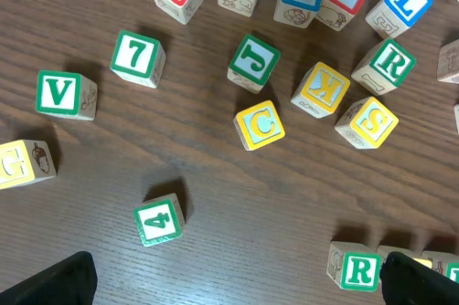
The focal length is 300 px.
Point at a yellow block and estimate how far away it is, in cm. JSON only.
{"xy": [7, 160], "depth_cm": 21.1}
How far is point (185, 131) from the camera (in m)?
0.250
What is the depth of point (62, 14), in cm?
24.0
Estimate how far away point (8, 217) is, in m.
0.242
